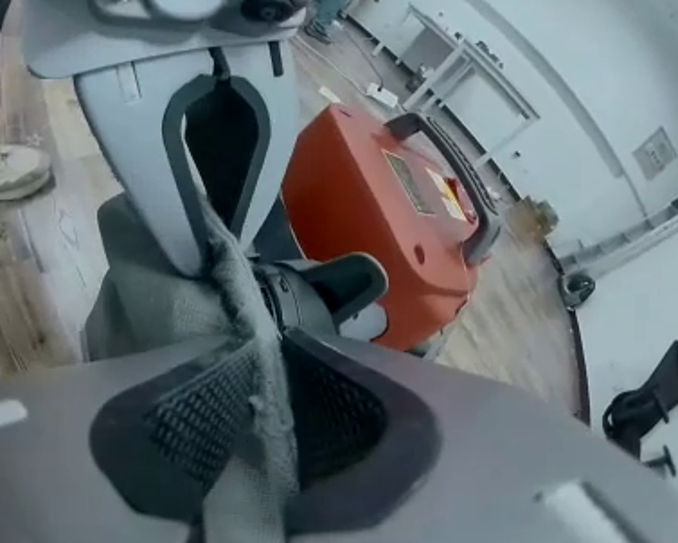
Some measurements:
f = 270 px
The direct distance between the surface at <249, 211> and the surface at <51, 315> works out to 44.4 centimetres.
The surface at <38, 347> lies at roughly 26.6 centimetres from the camera.
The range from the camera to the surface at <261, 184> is 12.4 centimetres.
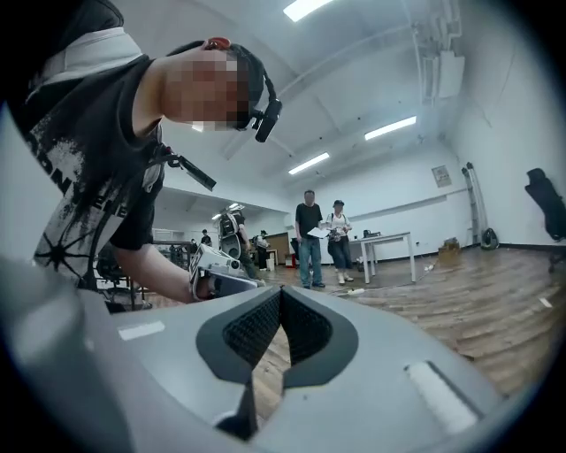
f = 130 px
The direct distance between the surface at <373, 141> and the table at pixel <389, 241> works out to 326.4 centimetres.
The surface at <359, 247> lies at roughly 357.6 centimetres from the camera.
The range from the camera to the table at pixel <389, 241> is 194.5 centimetres.
